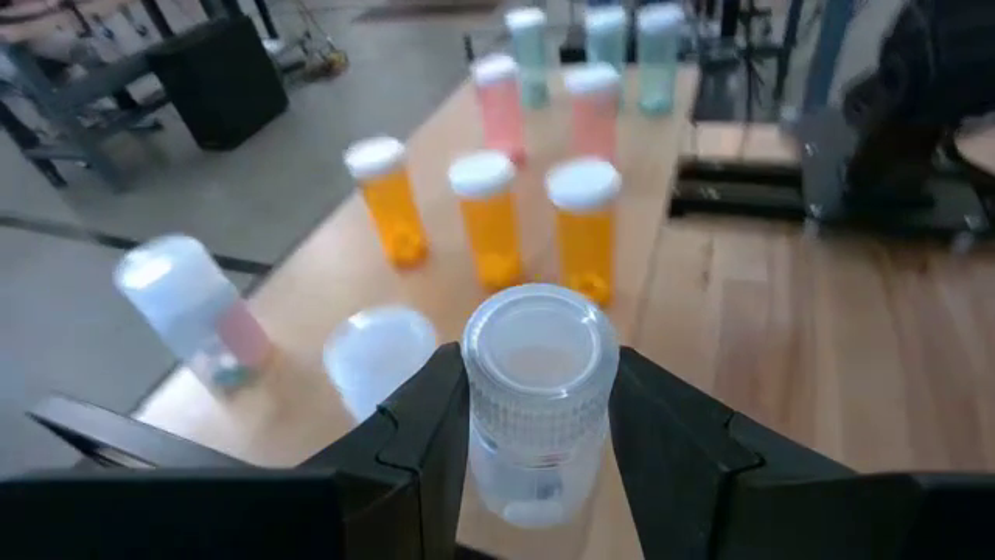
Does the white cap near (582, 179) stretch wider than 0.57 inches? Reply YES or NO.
YES.
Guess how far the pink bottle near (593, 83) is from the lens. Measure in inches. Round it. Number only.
10
